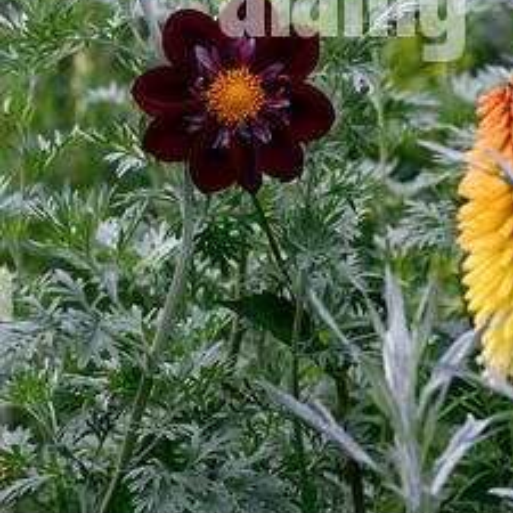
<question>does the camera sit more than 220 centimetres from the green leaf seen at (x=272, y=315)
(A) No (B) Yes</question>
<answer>(A)</answer>
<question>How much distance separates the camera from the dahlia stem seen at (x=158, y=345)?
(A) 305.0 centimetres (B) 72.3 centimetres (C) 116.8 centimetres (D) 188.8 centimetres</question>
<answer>(C)</answer>
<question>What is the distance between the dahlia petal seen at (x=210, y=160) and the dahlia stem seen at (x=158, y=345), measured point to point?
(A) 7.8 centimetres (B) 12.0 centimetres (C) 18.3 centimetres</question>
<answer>(A)</answer>
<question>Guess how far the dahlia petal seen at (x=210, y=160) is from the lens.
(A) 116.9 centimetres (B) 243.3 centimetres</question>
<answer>(A)</answer>
